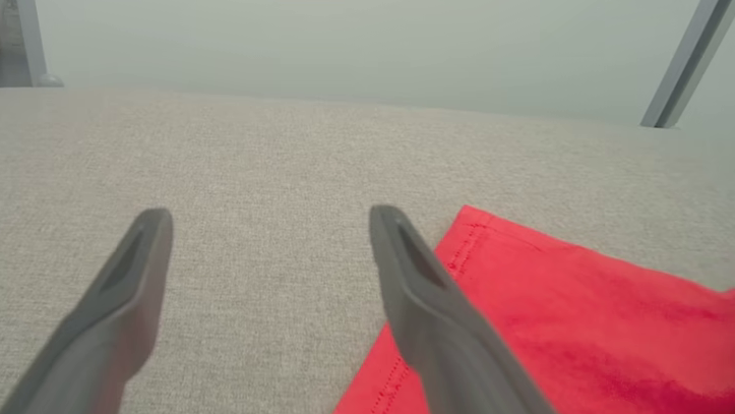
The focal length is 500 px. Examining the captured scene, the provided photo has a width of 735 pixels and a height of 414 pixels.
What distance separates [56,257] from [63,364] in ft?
0.692

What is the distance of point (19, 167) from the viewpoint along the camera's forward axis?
29.6 centimetres

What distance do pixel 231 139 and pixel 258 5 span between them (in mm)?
410

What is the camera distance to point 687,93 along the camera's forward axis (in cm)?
86.4

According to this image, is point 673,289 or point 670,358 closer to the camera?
point 670,358

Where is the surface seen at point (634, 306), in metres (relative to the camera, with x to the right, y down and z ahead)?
(0.123, 0.046, 0.258)

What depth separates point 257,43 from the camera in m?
0.725

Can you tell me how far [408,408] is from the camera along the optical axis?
0.205 m

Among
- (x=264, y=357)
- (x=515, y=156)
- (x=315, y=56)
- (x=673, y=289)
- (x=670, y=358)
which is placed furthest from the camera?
(x=315, y=56)

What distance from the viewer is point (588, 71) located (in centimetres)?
82.2

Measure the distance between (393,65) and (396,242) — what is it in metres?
0.716

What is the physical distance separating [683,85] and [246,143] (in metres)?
0.777

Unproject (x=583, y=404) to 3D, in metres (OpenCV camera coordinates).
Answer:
(0.085, 0.079, 0.220)

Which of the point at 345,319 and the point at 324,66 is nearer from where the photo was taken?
the point at 345,319

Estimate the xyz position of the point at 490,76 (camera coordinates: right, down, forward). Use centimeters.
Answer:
(18.6, -20.2, 80.6)

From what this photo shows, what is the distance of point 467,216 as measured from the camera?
11.78 inches

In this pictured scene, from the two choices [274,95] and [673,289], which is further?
[274,95]

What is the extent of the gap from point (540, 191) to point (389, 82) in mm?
471

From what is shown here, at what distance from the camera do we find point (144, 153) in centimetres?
32.9

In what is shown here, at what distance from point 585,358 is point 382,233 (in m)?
0.174

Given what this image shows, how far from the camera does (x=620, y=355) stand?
23.6 cm

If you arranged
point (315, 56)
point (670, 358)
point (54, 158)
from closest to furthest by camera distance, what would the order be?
point (670, 358) < point (54, 158) < point (315, 56)

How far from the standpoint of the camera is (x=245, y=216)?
28.8cm
